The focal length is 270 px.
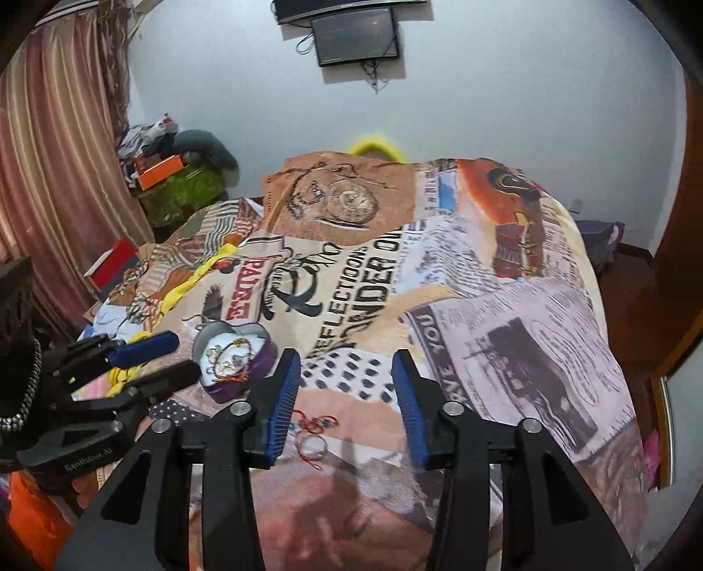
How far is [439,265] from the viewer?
1.104ft

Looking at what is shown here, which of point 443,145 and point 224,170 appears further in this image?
point 224,170

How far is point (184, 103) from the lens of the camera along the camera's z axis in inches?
50.65

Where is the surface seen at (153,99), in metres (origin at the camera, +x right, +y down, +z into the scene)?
(-1.414, -1.436, 1.265)

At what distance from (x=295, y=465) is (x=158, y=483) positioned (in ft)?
0.521

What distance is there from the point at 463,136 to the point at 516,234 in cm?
94.9

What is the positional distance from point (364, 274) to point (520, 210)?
17.06 inches

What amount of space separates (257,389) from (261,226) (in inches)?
21.99

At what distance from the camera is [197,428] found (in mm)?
68

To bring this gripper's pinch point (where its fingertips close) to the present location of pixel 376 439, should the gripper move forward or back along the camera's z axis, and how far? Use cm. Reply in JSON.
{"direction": "forward", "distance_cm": 5.6}

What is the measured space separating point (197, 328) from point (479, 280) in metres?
0.399

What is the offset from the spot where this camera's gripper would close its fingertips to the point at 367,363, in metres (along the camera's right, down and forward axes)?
(0.021, 0.029, 0.109)

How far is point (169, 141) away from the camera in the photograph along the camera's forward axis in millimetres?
1167

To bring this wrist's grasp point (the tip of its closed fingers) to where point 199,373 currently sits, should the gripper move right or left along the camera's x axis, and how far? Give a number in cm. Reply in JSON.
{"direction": "left", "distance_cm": 9.2}

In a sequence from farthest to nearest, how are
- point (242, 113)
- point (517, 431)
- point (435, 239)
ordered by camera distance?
point (242, 113) > point (435, 239) > point (517, 431)

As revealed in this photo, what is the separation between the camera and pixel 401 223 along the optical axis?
59.6cm

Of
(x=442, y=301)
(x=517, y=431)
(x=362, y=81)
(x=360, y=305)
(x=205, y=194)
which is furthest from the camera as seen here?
(x=205, y=194)

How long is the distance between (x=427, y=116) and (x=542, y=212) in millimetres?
928

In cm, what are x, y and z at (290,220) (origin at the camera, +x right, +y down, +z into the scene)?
(-11.8, -16.0, 59.7)

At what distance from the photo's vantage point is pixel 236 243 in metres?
0.938

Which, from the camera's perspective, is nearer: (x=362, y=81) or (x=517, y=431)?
(x=517, y=431)

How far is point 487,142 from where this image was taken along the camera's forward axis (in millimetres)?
1089

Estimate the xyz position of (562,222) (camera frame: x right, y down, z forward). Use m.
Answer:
(0.501, -0.156, 0.452)

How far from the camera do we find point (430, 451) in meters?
0.063

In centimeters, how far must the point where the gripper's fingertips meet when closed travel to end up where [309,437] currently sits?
10.6

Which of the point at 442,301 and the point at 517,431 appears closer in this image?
the point at 517,431

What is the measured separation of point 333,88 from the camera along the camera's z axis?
43.84 inches
